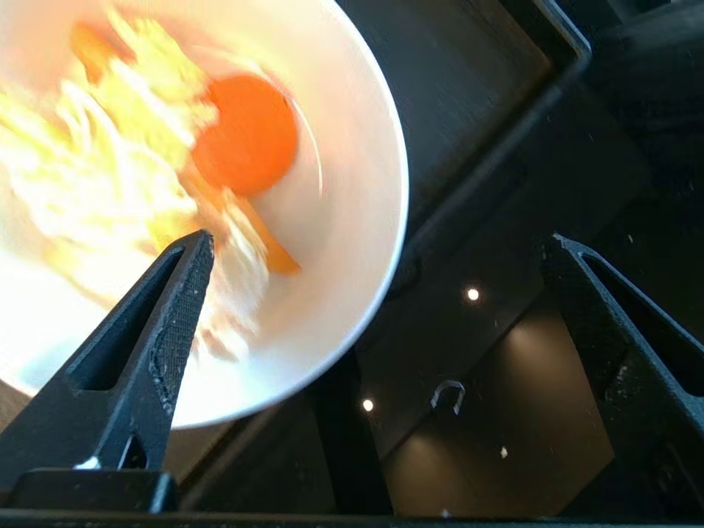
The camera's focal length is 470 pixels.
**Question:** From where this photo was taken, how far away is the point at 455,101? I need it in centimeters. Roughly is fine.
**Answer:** The depth of the point at 455,101 is 16 cm.

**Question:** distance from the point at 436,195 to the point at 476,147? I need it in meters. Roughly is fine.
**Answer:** Between the point at 436,195 and the point at 476,147, the distance is 0.02 m.

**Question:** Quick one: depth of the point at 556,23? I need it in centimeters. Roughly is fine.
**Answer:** From the lens, the point at 556,23 is about 15 cm away.

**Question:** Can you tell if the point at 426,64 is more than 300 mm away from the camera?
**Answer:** nope

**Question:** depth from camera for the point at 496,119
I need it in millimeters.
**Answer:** The z-distance from the camera to the point at 496,119 is 160 mm.

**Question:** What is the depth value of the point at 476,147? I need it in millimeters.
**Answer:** Seen from the camera, the point at 476,147 lies at a depth of 161 mm.

